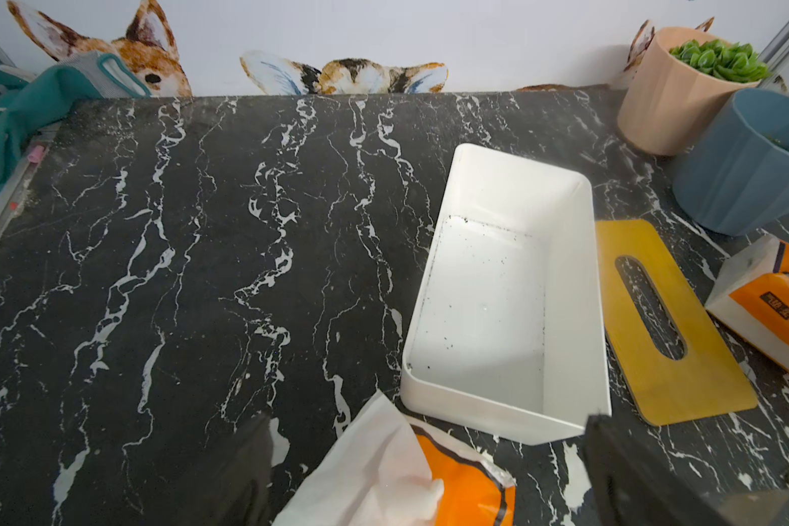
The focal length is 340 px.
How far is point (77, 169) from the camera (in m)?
0.352
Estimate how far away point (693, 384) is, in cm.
31.2
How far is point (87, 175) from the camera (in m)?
0.350
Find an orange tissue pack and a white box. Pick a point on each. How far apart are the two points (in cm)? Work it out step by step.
Orange tissue pack: at (463, 496), depth ≈ 19.3 cm
White box: at (573, 314), depth ≈ 27.3 cm
Gap across the image ≈ 12.6 cm
Depth gap = 27.3 − 19.3 = 8.0 cm
Straight-line distance = √(gap across the image² + depth gap²) = √(12.6² + 8.0²) = 14.9 cm
